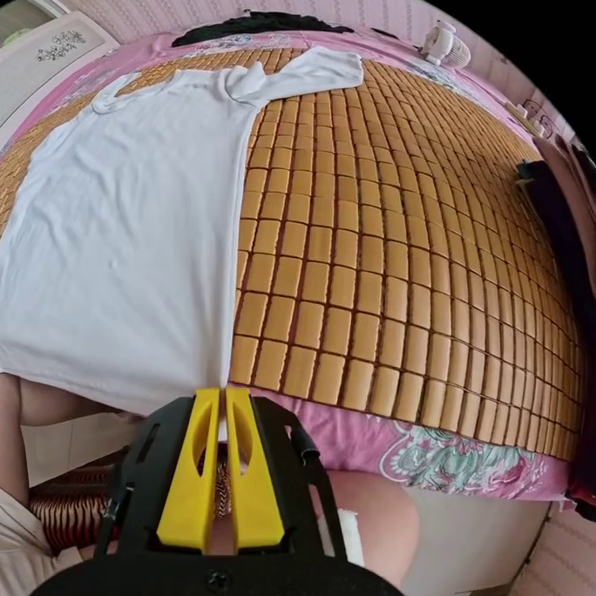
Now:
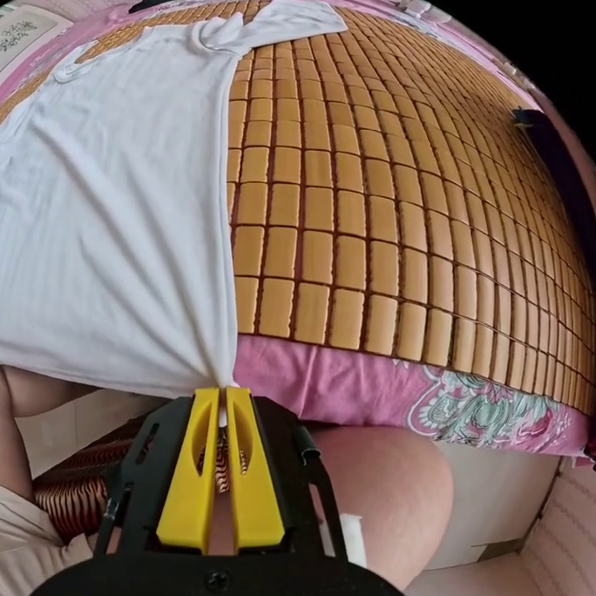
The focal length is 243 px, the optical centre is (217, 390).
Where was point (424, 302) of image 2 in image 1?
[398, 367]
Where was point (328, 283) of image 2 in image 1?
[316, 348]
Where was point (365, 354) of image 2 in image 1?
[342, 409]
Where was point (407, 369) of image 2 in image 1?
[379, 423]
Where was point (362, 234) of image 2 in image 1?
[350, 306]
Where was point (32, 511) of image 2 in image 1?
[28, 518]
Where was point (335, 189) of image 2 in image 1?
[331, 264]
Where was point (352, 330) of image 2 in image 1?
[332, 388]
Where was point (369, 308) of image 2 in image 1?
[348, 371]
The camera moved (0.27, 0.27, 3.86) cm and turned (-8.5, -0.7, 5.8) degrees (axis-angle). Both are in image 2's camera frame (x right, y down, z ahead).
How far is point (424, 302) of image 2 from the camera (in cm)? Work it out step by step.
In image 1: (398, 367)
Lens distortion: too large to triangulate
Estimated depth ≈ 14.8 cm
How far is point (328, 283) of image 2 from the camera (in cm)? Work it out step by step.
In image 1: (316, 348)
Lens distortion: too large to triangulate
Estimated depth ≈ 16.9 cm
